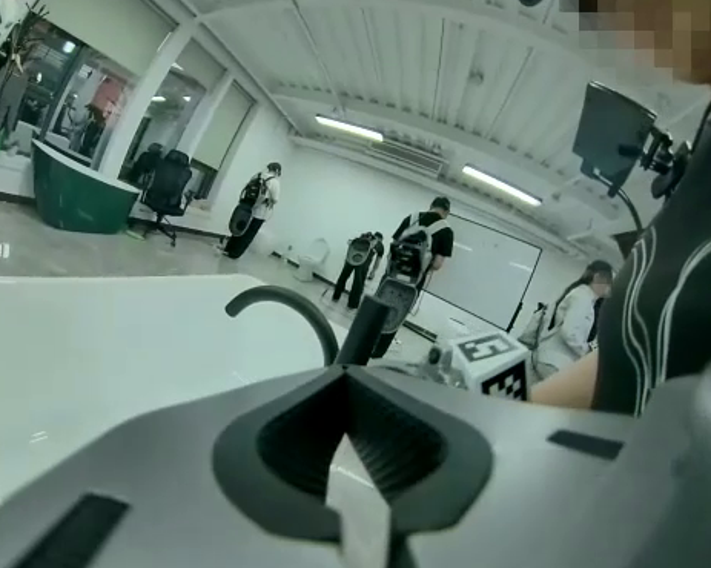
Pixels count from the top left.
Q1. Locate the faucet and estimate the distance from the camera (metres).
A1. <306, 307>, 0.29 meters

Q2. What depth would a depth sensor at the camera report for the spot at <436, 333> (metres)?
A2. about 3.83 meters

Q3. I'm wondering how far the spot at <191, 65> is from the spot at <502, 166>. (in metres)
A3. about 4.26 meters

